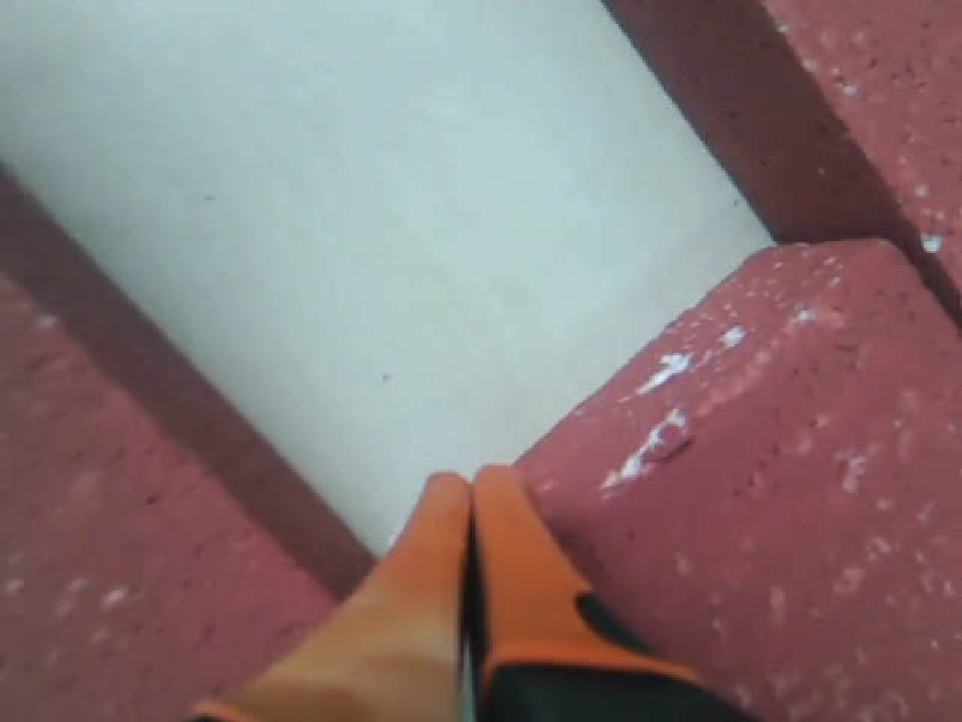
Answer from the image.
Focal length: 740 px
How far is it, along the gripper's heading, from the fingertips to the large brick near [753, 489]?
Approx. 2.9cm.
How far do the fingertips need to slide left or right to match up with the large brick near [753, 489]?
Looks like 5.7cm to the right.
